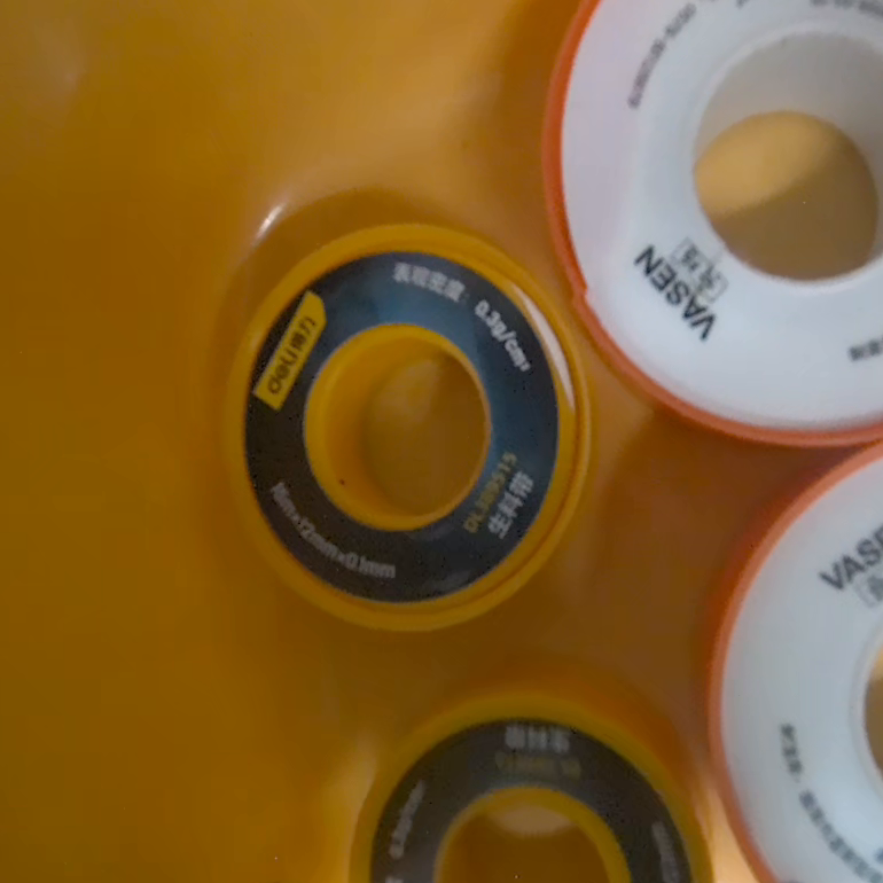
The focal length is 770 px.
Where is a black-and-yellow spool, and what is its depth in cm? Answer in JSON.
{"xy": [406, 297], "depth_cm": 11.0}
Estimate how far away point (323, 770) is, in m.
0.127
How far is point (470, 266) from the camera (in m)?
0.107
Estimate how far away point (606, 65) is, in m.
0.098
